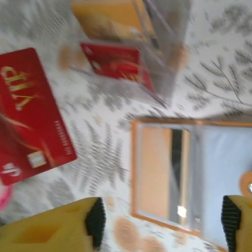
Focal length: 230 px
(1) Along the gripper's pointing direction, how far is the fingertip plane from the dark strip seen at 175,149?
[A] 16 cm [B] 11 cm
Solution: [B] 11 cm
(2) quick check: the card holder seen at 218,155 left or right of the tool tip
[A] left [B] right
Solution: [B] right
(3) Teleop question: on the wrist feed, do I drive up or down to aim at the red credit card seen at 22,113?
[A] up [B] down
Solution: [A] up
